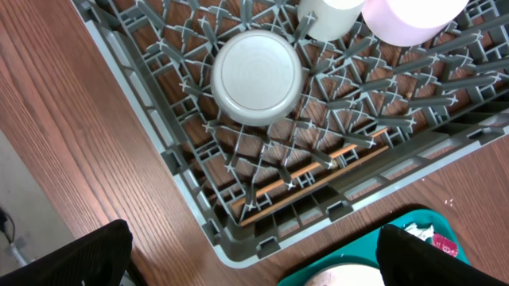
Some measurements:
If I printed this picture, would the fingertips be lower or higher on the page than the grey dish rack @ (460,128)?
Lower.

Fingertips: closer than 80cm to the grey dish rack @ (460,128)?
Yes.

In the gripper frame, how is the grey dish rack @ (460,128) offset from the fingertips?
Right: 26.7cm / down: 5.6cm / forward: 23.8cm.

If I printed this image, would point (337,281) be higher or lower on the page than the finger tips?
Lower.

